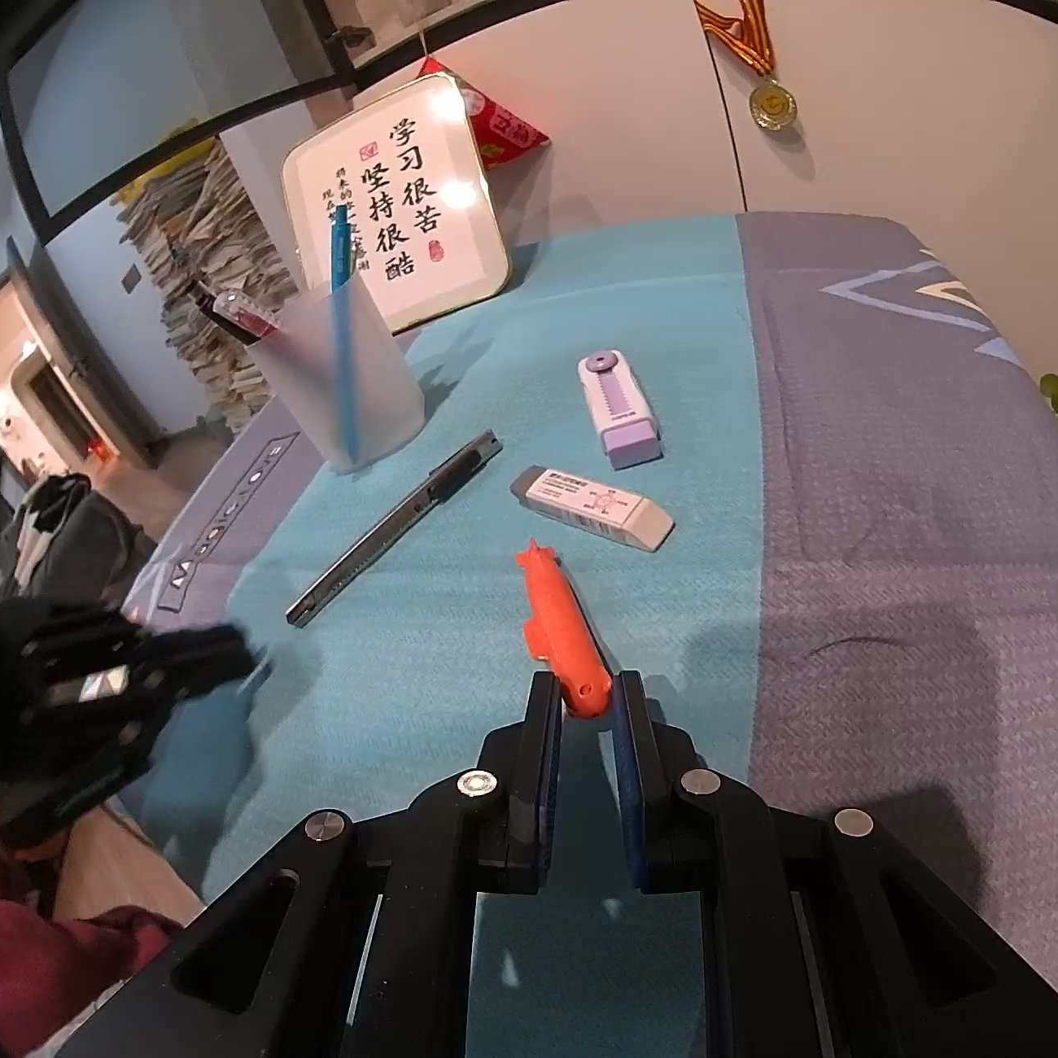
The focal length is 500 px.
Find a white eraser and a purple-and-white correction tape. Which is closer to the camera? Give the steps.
White eraser: pixel (592, 508), depth ≈ 17.5 cm
Purple-and-white correction tape: pixel (618, 400), depth ≈ 20.5 cm
Compare the depths: 17.5 < 20.5
Closer: white eraser
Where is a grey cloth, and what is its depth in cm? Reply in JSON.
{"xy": [954, 504], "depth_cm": 14.2}
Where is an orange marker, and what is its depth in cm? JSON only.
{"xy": [558, 623], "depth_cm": 14.2}
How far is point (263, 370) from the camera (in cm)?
20.7
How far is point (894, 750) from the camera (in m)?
0.10
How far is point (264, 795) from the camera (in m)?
0.14
